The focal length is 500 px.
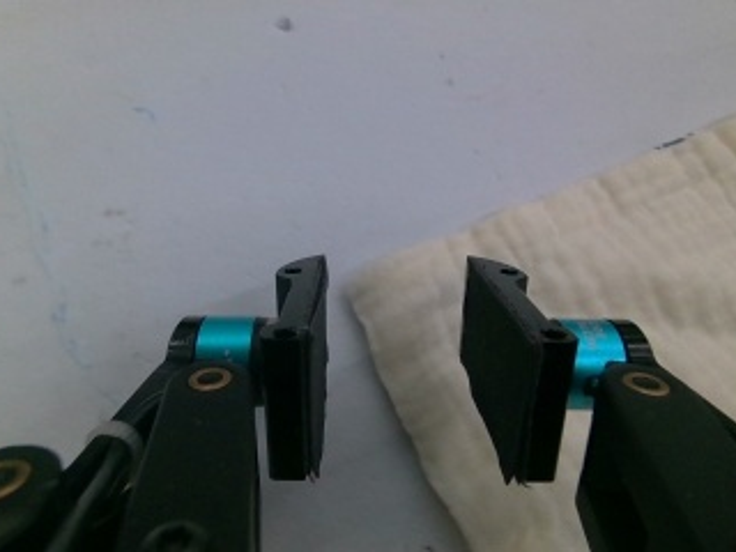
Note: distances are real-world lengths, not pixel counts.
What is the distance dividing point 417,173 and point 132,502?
11.9 centimetres

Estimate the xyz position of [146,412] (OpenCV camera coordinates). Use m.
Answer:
(-0.031, 0.019, 0.069)

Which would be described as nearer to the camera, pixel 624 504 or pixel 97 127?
pixel 624 504

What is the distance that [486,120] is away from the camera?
164mm

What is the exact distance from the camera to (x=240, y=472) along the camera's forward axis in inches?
2.09

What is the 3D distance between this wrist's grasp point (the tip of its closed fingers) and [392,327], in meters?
0.011

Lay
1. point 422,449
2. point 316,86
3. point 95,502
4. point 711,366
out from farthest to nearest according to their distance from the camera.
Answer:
1. point 316,86
2. point 711,366
3. point 422,449
4. point 95,502

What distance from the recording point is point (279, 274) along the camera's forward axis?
0.304 ft

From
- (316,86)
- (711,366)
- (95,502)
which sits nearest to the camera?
(95,502)

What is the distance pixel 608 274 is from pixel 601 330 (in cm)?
6.8

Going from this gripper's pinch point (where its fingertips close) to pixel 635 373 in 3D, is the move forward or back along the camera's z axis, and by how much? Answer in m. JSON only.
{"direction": "back", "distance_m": 0.042}

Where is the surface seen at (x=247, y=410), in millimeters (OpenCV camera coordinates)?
(-15, 17, 63)

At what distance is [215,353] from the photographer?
79 millimetres

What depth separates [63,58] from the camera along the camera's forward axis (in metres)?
0.146

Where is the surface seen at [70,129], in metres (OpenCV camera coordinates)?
(-0.083, -0.041, 0.135)

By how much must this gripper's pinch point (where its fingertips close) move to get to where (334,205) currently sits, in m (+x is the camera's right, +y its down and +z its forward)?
(-0.014, -0.027, 0.024)

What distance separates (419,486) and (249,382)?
5.7 cm

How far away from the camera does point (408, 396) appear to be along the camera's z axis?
117mm

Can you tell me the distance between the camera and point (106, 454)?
6.1cm

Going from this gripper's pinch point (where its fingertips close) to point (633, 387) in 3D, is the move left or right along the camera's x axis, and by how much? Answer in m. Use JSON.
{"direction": "right", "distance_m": 0.031}

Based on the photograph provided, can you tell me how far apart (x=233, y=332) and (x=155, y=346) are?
0.135 ft

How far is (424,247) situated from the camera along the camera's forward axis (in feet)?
0.448

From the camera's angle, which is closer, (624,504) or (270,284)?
(624,504)

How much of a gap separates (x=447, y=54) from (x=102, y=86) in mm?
113

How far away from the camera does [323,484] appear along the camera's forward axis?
0.105 metres

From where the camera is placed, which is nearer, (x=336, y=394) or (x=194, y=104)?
(x=336, y=394)

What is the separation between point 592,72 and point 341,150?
0.104 meters
